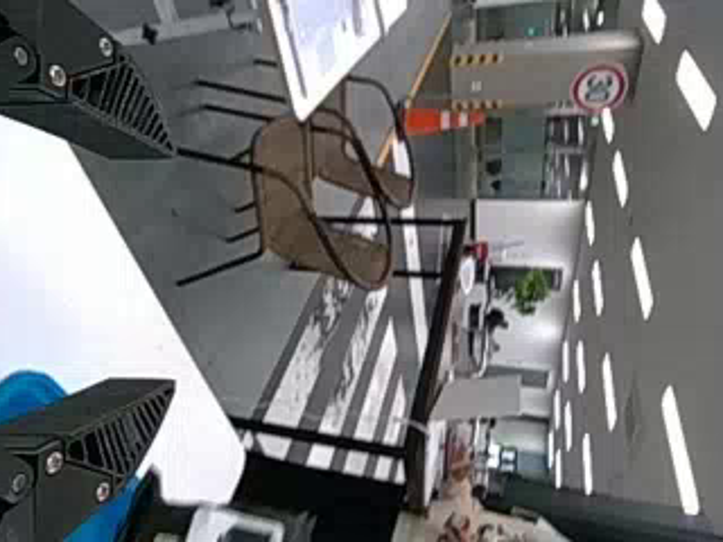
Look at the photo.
Q: So how far away from us is pixel (371, 37) in this picture? Measure in metres. Format: JSON
A: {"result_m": 1.50}
Q: So how far away from us is pixel (222, 55) in this picture? Measure in metres. Format: JSON
A: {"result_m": 1.96}
Q: So how far away from us is pixel (202, 107) in this picture? Measure in metres. Format: JSON
A: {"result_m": 1.85}
